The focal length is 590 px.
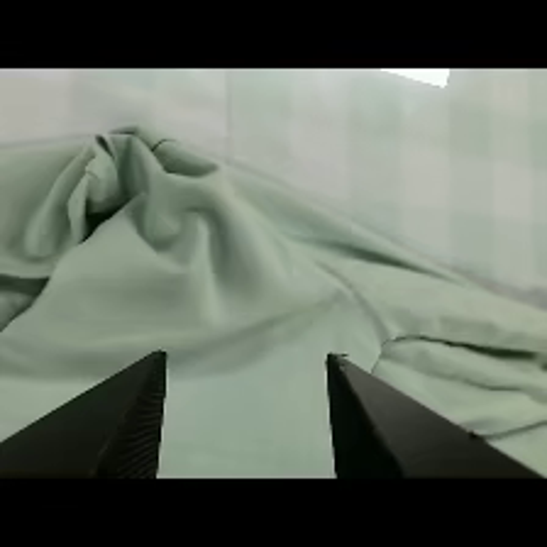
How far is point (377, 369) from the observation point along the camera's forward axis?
338 mm

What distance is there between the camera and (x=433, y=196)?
36.6 centimetres

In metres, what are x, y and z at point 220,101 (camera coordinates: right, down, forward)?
(-0.017, -0.093, 0.301)

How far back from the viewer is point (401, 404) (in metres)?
0.092

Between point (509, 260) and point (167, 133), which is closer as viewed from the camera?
point (167, 133)

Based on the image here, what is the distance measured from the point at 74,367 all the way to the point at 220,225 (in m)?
0.098

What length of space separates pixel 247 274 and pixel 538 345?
8.97 inches

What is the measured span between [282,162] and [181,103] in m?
0.062

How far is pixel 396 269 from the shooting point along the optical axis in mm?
348

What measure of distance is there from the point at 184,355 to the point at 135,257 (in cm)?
5.3

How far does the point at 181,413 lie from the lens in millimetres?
283

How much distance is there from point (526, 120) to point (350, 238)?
7.09 inches

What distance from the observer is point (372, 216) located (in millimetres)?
343

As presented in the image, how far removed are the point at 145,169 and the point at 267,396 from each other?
130 mm

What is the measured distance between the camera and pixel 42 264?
259 millimetres

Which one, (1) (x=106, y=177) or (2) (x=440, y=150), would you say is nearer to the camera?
(1) (x=106, y=177)

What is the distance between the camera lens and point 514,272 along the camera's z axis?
396 millimetres

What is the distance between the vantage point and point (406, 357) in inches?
13.76

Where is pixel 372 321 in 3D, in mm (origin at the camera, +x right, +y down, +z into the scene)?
(68, 22, 339)

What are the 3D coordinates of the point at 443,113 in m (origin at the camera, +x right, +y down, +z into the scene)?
(0.120, -0.109, 0.375)

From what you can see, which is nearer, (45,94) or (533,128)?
(45,94)
